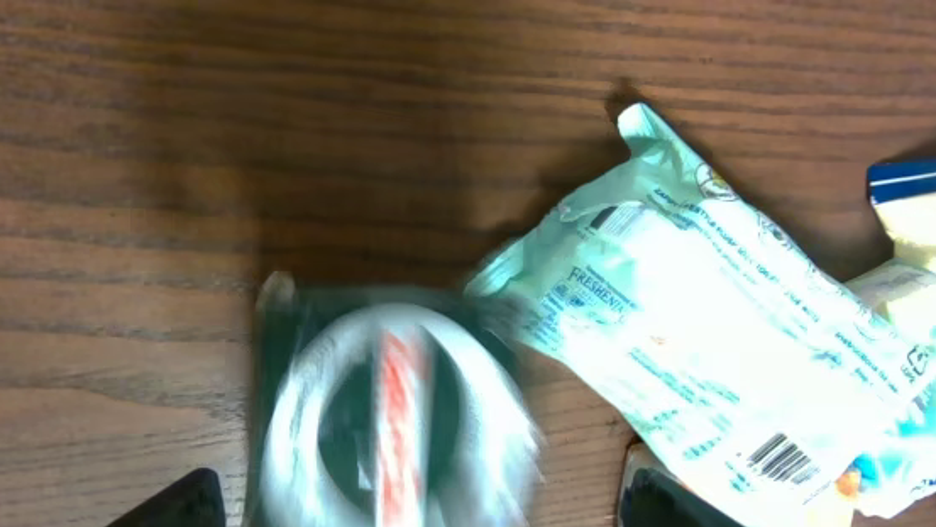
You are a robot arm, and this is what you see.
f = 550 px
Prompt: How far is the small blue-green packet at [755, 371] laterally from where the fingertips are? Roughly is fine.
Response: Right: 9 cm

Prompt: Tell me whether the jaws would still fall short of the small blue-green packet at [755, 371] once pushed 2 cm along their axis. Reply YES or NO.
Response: YES

